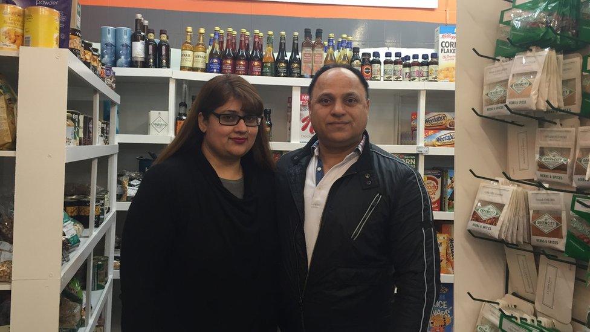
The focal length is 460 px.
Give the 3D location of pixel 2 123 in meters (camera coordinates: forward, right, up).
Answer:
(1.65, -1.06, 0.15)

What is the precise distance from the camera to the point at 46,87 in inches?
65.6

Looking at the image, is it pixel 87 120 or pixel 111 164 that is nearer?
pixel 87 120

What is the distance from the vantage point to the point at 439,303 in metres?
3.82

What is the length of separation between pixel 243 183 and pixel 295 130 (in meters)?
1.72

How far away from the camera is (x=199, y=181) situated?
5.83 feet

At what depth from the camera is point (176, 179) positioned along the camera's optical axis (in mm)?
1747

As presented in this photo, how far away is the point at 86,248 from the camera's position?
224cm

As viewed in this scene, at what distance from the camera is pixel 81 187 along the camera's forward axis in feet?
9.40

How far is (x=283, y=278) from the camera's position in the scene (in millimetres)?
1868

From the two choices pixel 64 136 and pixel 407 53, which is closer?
pixel 64 136

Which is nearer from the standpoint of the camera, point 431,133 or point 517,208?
point 517,208

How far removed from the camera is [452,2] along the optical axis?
15.3 feet

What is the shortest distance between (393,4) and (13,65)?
146 inches

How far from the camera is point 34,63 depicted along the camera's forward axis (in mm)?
1661

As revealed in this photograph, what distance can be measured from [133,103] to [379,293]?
119 inches

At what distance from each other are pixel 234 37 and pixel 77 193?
1.72 metres

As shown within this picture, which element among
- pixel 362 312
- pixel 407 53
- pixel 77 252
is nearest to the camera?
pixel 362 312

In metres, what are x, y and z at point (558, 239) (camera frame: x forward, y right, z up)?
(1.57, 0.91, -0.25)

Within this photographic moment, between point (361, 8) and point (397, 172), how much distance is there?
330cm

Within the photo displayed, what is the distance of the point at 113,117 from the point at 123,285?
198 cm

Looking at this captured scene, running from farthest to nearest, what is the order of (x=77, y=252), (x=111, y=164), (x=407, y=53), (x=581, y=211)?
(x=407, y=53)
(x=111, y=164)
(x=77, y=252)
(x=581, y=211)

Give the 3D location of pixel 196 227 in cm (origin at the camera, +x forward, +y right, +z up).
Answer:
(172, -37, -23)
